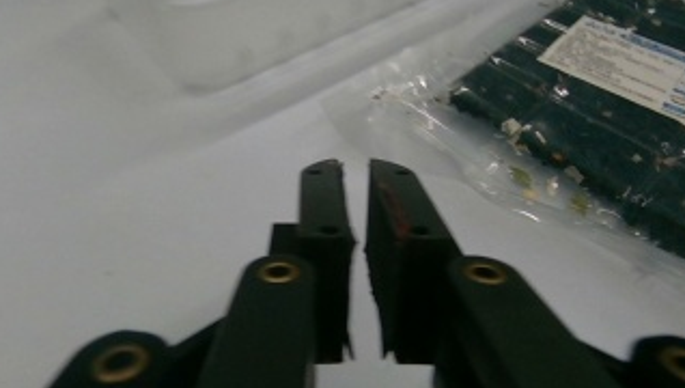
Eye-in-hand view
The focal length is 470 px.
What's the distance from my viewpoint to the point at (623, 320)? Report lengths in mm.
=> 174 mm.
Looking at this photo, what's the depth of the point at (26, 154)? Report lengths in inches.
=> 8.0 in.
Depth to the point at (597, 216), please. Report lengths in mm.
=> 200 mm.
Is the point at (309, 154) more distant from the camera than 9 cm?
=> Yes.
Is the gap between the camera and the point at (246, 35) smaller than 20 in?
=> Yes.
